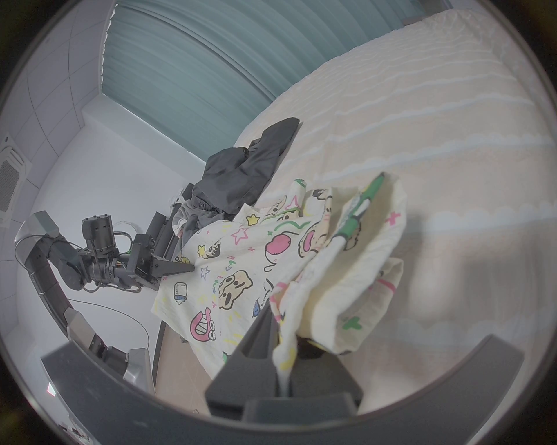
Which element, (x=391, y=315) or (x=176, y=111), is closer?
(x=391, y=315)

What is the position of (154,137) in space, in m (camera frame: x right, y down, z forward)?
(-1.898, -1.308, 1.695)

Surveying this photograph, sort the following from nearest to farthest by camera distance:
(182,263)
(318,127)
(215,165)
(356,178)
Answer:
1. (356,178)
2. (182,263)
3. (318,127)
4. (215,165)

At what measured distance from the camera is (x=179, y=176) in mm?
2021

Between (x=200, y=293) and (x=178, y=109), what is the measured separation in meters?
2.317

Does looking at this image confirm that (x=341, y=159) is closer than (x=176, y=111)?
Yes

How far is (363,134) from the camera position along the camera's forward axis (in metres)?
0.172

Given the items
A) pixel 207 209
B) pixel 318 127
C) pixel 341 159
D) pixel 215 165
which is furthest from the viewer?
pixel 215 165

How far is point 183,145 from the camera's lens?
199.2 centimetres

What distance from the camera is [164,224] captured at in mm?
1869

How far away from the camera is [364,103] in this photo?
199 mm

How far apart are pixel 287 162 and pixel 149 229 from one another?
2.327 metres

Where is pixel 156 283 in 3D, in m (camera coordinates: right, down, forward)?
(-0.199, 0.100, 0.194)

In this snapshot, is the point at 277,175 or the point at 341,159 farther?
the point at 277,175

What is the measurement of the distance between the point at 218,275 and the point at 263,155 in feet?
0.898

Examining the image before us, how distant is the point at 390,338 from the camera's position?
68mm

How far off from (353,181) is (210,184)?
0.304 m

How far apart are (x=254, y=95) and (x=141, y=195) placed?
2042 mm

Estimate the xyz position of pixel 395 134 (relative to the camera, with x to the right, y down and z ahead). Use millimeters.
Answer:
(139, -104, 133)

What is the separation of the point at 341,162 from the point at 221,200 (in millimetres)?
233

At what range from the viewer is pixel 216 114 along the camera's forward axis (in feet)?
4.869

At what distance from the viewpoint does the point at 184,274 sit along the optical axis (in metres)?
0.208

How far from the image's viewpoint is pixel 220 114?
1486mm
